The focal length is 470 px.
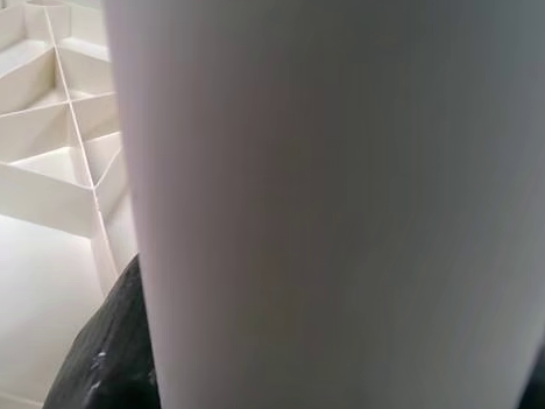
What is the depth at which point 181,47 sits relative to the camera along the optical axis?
0.152ft

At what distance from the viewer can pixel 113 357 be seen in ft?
0.195

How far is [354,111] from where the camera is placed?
46mm

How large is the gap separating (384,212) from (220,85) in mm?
21

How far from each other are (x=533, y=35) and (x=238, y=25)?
28 mm

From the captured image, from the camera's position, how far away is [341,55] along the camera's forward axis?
0.044 meters

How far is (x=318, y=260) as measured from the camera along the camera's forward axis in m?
0.052

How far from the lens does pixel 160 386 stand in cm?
6.0

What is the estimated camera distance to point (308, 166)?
0.048m

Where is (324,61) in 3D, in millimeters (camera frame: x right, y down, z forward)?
(5, -13, 44)

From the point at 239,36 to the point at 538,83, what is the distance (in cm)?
2.9

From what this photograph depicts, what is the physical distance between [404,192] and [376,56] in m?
0.014

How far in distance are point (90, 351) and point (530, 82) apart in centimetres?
5.9

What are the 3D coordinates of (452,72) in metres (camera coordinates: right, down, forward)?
(0.017, -0.012, 0.045)

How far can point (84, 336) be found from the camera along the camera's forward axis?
65 mm

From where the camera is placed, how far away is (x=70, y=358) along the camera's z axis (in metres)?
0.063

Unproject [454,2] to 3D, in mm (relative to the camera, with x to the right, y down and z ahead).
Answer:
(16, -18, 43)
